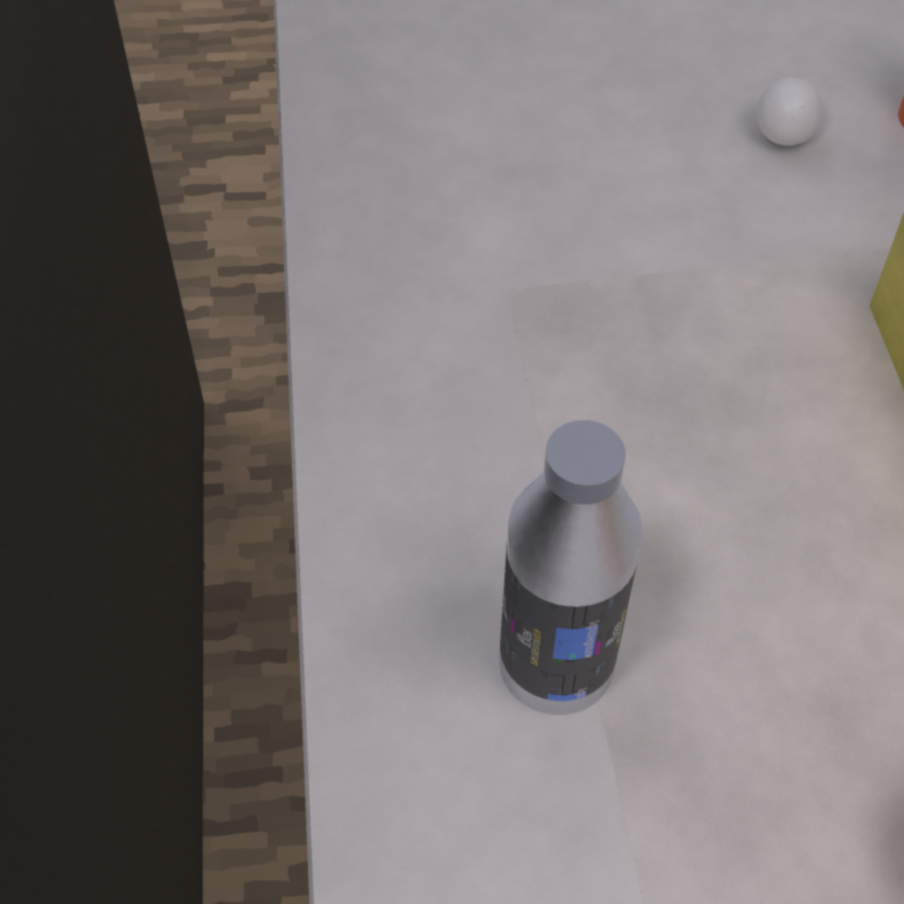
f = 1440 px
Let me know the depth of the bottle at pixel <569, 572>. Report lengths in millimeters.
About 566 mm
How long would a straight line from the spot at pixel <778, 127> to the spot at pixel <395, 63> be? Report lengths in millimeters.
About 247 mm
Please estimate how far the bottle at pixel <569, 572> lies from the spot at pixel <890, 204>. Report lengths in millimeters.
About 411 mm
The spot at pixel <493, 628> or the spot at pixel <778, 127>: which one is farther away from the camera?
The spot at pixel <778, 127>
Find the distance between the spot at pixel <890, 204> and the camera. Report lengths in millimeters.
About 857 mm
